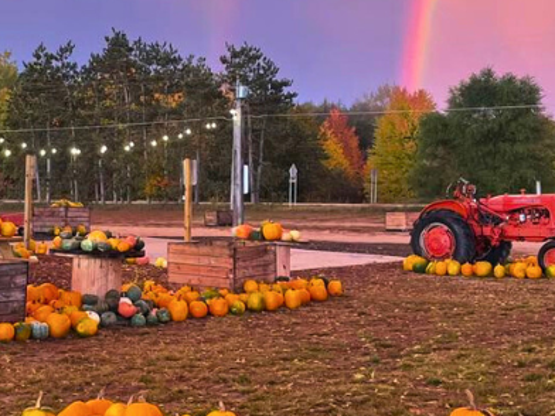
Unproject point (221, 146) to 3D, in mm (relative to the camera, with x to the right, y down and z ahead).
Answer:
(-3322, -3648, 51723)

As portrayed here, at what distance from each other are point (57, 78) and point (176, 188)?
35.1 feet

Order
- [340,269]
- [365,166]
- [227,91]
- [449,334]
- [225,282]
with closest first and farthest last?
[449,334]
[225,282]
[340,269]
[227,91]
[365,166]

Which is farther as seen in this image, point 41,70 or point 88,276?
point 41,70

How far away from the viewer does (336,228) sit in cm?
2952

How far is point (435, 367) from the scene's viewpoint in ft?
23.4

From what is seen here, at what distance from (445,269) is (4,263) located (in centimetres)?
807

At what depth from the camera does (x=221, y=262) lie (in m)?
11.1

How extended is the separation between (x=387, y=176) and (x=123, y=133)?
70.7 ft

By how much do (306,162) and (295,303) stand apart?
1904 inches

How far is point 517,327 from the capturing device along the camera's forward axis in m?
9.28

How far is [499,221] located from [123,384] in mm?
10100

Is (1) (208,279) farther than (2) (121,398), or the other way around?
(1) (208,279)

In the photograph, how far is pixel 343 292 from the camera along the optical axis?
11978 mm

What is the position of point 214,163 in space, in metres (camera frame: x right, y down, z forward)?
(-3.74, -2.64, 51.74)

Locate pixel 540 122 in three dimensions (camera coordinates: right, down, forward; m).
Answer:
(15.16, -5.06, 52.55)

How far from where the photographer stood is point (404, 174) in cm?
6574

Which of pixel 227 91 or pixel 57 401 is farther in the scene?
pixel 227 91

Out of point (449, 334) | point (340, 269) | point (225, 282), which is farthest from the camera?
point (340, 269)

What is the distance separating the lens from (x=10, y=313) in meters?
8.23

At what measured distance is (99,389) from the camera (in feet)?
20.1

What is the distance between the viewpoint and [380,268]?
1518 centimetres

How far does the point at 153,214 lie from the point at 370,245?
71.5ft
